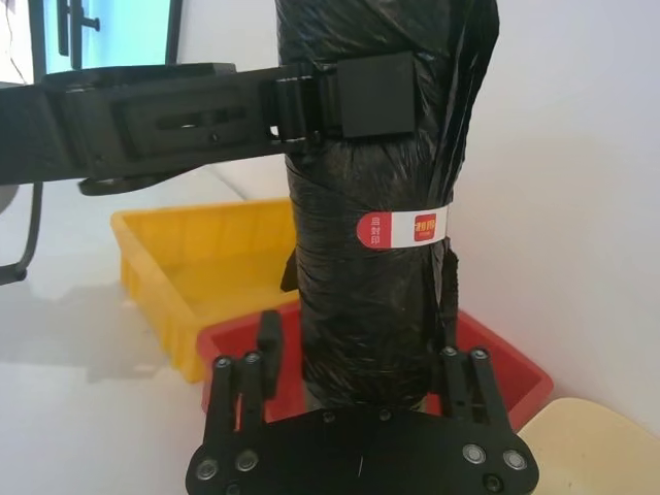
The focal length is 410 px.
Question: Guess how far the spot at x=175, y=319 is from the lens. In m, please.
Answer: 0.293 m

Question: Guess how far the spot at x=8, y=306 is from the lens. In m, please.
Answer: 0.341 m

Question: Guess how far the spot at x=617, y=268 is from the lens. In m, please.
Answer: 0.303 m

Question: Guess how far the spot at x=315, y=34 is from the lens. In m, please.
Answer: 0.092 m

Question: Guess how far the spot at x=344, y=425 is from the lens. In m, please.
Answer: 0.112 m

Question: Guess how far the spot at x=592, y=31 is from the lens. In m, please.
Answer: 0.291 m

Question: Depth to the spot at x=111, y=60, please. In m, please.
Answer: 1.115 m

